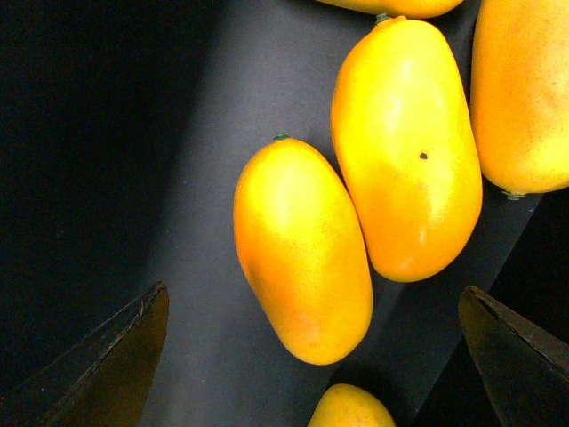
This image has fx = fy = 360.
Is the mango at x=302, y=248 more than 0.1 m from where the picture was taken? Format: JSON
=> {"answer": true}
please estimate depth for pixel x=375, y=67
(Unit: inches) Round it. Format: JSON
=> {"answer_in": 5}
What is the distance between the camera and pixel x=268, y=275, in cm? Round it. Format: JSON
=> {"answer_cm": 15}
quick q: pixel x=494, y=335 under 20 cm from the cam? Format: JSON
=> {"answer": true}
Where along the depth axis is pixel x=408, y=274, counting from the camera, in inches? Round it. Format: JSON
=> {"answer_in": 6}
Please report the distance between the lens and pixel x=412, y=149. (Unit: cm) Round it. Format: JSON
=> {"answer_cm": 14}
